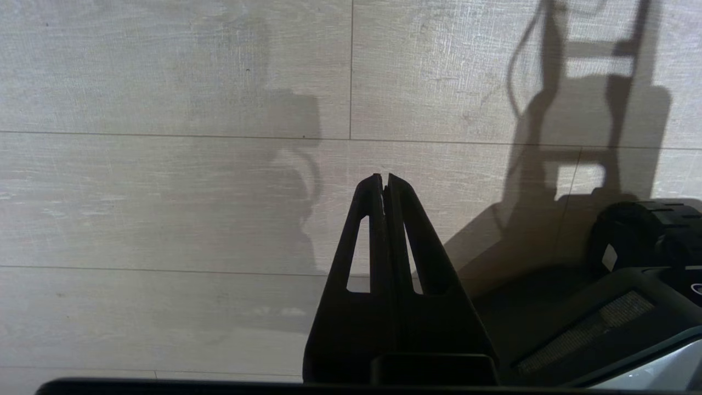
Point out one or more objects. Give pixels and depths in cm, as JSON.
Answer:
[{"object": "plank floor", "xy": [164, 209], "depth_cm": 47.0}]

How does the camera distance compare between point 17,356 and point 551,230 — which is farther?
point 17,356

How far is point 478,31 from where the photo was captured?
0.384 metres

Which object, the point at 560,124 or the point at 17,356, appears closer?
the point at 560,124

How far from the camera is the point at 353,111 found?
1.374 feet

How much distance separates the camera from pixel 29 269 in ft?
1.681

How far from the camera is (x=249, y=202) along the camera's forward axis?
46.3cm

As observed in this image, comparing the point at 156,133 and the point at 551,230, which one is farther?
the point at 551,230

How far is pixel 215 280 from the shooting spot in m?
0.510

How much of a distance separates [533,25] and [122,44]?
450 mm

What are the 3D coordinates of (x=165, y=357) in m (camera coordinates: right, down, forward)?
(-0.303, 0.253, 0.569)

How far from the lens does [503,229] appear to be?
18.65 inches

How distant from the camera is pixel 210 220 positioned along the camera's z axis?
47.4 cm

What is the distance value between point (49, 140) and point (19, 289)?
0.256 metres

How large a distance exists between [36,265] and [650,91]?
0.832 m

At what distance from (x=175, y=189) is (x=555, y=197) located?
1.598 ft

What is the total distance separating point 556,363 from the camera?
0.936 feet

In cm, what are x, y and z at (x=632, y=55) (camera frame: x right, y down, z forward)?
(30.4, -15.9, 39.1)
